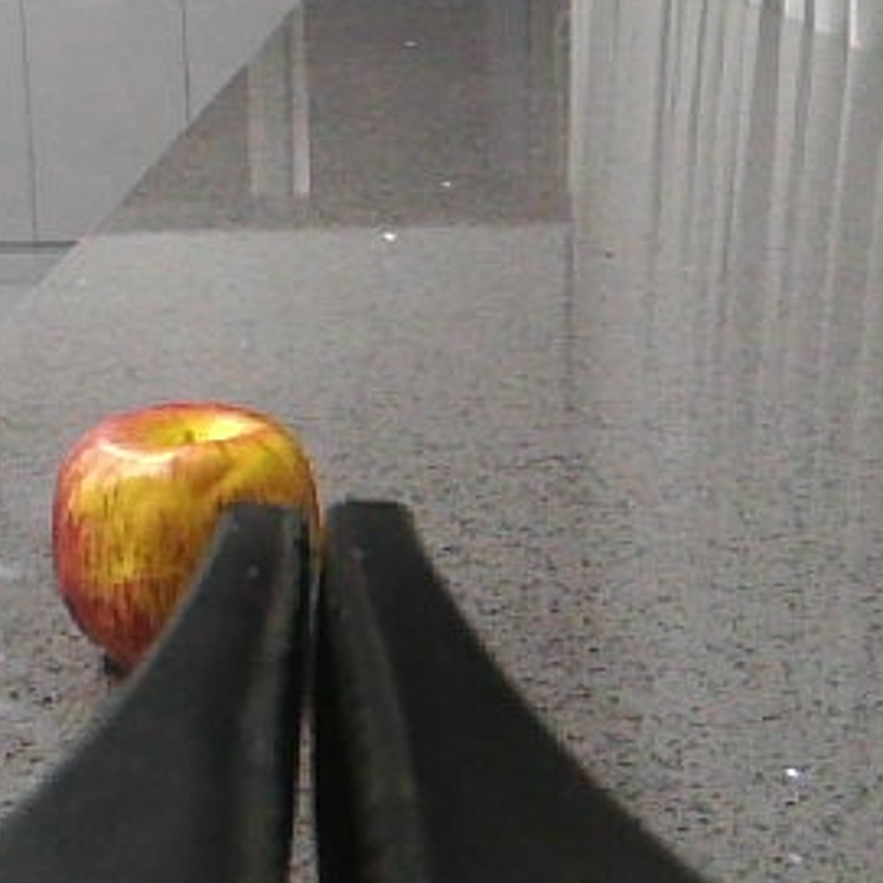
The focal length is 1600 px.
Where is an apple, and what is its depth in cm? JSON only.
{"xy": [154, 519], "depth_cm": 40.6}
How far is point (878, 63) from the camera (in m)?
1.60
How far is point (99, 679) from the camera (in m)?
0.43
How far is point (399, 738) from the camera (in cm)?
8.8
